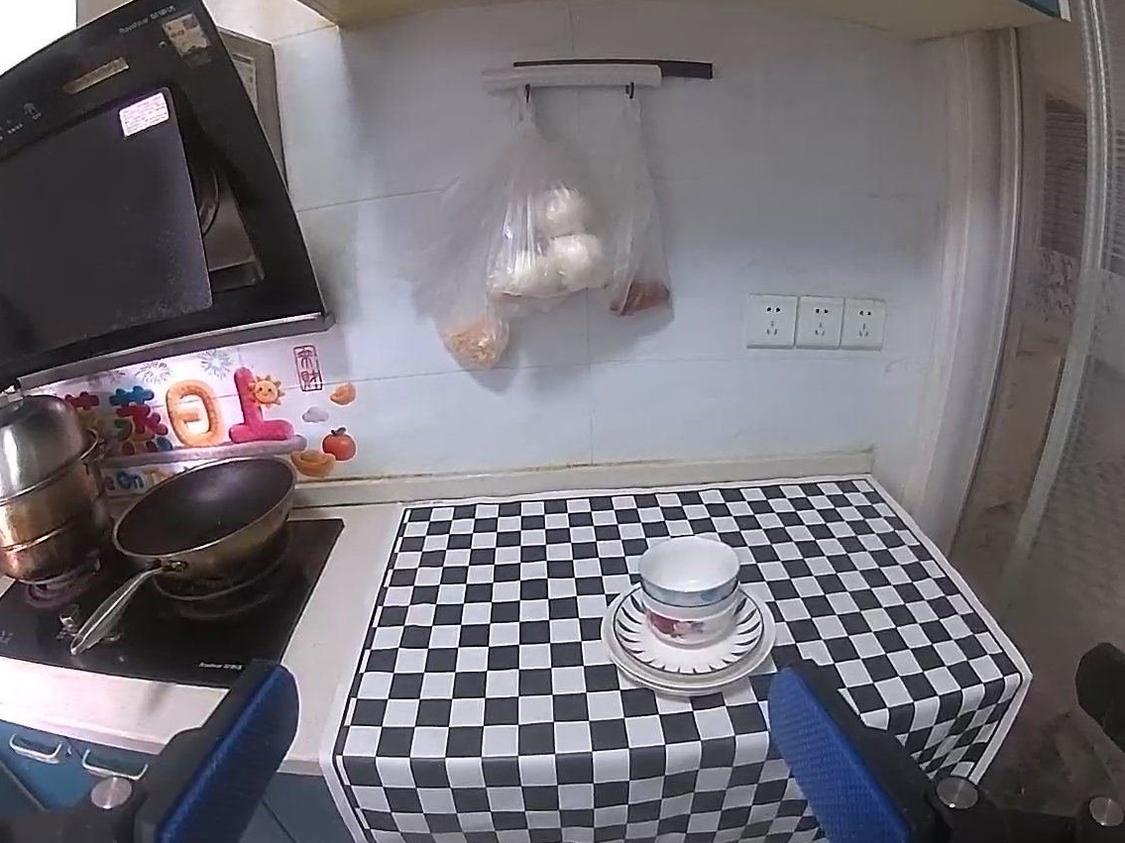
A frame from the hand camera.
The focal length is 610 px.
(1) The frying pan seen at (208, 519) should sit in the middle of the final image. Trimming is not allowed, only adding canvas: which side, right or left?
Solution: Left
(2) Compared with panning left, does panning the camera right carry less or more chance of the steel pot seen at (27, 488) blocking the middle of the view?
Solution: Less
